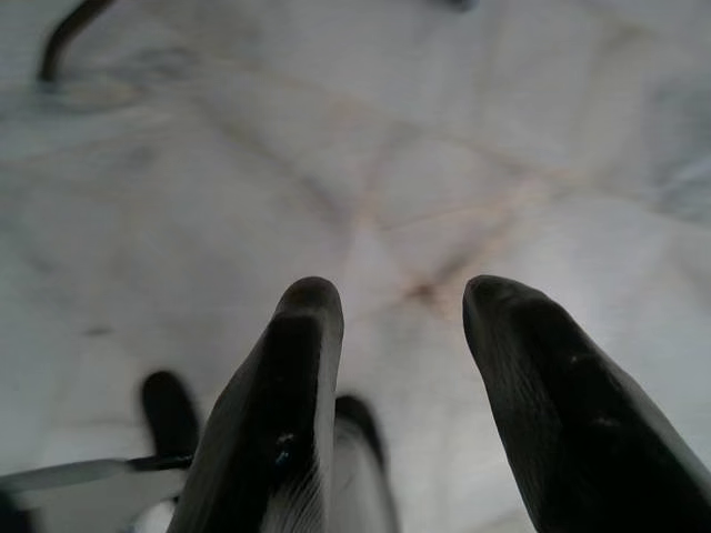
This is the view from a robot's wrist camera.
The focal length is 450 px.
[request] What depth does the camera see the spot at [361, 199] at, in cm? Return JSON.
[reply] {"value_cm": 66.8}
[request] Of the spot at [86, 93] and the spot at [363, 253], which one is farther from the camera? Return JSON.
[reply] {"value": "spot at [86, 93]"}
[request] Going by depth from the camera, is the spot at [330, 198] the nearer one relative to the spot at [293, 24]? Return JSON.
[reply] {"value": true}
